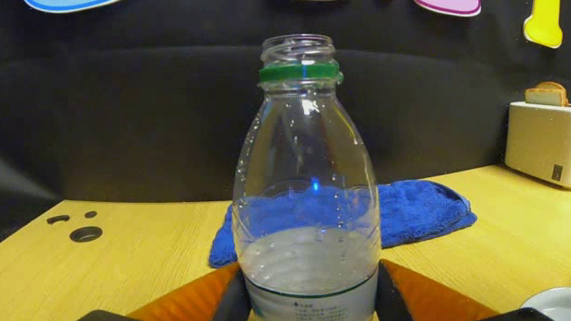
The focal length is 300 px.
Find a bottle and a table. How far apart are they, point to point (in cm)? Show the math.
Bottle: pixel (308, 226), depth ~ 8.7 cm
Table: pixel (129, 254), depth ~ 27.6 cm
Offset across the image ~ 25.2 cm
Depth offset = 27.6 - 8.7 = 18.9 cm
Total distance = sqrt(offset across the image**2 + depth offset**2) = sqrt(25.2**2 + 18.9**2) = 31.5 cm
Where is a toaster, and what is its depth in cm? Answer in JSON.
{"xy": [555, 141], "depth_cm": 39.6}
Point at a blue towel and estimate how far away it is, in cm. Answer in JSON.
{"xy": [424, 212], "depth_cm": 34.3}
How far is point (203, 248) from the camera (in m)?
0.306
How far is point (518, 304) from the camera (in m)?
0.161
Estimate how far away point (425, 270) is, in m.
0.245
